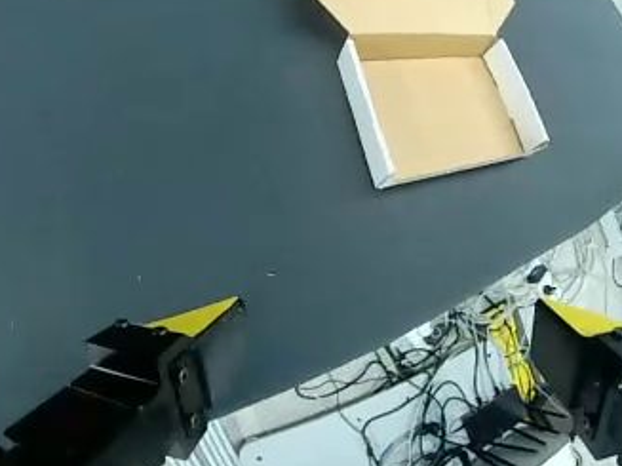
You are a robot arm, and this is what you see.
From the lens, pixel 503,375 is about 107.5 cm away.
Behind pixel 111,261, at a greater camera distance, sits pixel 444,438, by 65.4 cm.
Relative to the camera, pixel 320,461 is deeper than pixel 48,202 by 62.9 cm.
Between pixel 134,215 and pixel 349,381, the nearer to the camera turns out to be pixel 134,215.
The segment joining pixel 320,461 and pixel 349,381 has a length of 24.7 cm.
